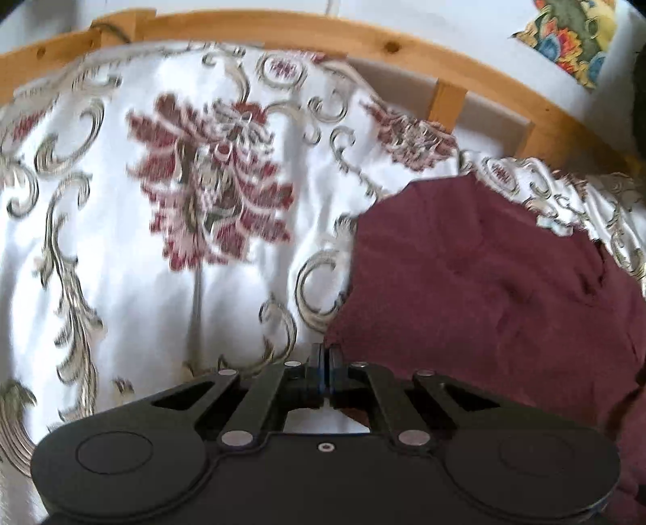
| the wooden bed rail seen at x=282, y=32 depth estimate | 12.5 in |
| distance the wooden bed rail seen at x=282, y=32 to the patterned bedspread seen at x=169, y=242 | 14.2 in |
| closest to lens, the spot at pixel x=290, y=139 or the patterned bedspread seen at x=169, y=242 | The patterned bedspread seen at x=169, y=242 |
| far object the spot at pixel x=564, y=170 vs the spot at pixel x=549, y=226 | The spot at pixel x=564, y=170 |
